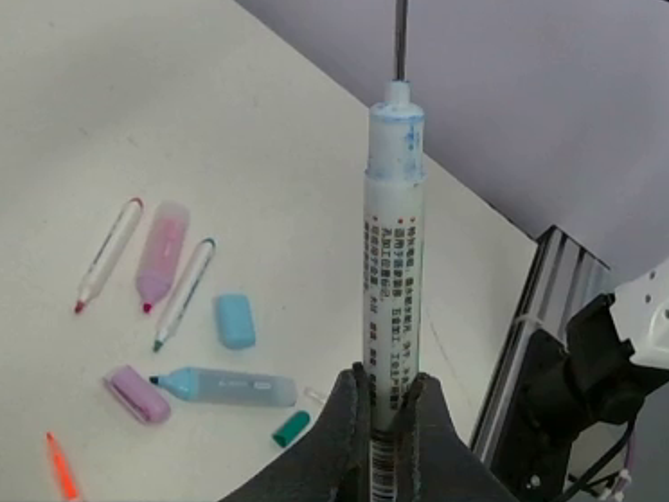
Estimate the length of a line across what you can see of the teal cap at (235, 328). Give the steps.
True size ≈ 4.3 cm
Opposite edges: (230, 294), (239, 348)
Apparent size = √((239 - 230)² + (348 - 294)²) = 55 px
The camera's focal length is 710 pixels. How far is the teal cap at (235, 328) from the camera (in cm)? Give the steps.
Depth = focal length · true size / apparent size = 710 · 4.3 / 55 = 55.5 cm
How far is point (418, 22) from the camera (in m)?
0.764
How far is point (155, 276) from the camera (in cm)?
50.5
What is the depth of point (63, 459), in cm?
41.3
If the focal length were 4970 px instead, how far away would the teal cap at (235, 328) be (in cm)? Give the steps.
Depth = focal length · true size / apparent size = 4970 · 4.3 / 55 = 388.6 cm
